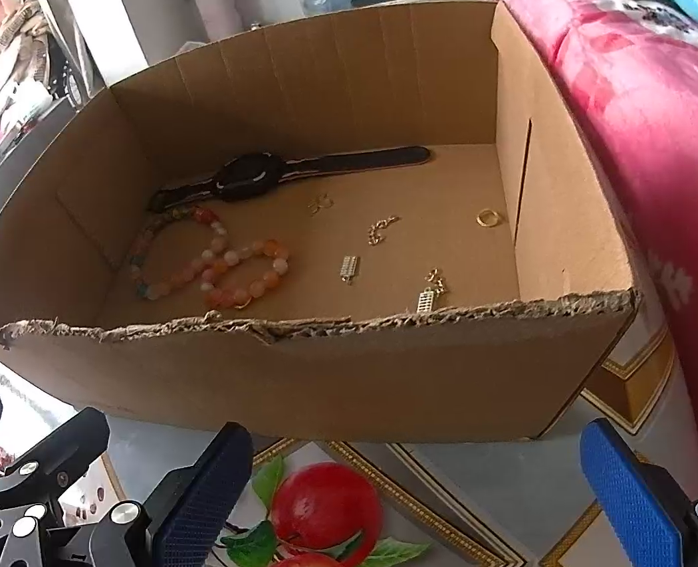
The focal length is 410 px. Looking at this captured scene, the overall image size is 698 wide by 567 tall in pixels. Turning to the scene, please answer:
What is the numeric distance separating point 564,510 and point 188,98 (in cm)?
38.6

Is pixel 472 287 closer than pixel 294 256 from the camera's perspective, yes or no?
Yes

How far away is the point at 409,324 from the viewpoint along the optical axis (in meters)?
0.082

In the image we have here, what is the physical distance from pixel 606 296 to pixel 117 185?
382mm

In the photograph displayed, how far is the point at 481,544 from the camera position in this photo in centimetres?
13.3

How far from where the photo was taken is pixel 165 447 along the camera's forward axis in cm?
19.2

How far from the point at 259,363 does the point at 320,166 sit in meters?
0.258

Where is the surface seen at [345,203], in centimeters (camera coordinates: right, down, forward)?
(-0.4, -6.1, 30.5)

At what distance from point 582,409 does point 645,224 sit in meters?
0.178

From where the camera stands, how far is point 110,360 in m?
0.122

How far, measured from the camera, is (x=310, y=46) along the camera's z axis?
0.265 metres

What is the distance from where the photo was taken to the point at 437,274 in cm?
24.9

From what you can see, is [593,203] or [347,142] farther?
[347,142]

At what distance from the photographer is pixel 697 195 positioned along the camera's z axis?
19.9 centimetres

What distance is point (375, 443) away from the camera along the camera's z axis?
0.169 meters

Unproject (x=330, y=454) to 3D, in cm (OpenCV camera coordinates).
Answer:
(-1.0, 7.6, 17.2)

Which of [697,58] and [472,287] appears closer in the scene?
[472,287]
